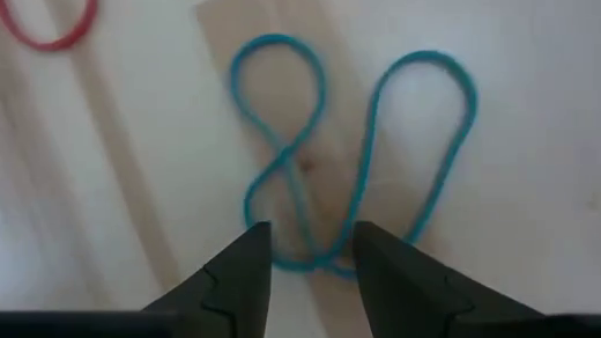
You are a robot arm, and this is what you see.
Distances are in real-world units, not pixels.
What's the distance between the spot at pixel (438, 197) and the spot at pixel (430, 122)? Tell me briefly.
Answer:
0.9in
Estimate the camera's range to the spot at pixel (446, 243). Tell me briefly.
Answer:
Estimated at 4.4in.
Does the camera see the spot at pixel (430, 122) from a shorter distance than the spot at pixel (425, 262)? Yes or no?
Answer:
No.
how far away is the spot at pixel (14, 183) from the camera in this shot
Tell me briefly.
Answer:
The camera is 4.7in from the spot at pixel (14, 183).
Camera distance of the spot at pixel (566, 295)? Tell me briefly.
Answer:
Somewhere near 4.3in.
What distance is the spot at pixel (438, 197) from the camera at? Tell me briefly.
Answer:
Estimated at 4.4in.
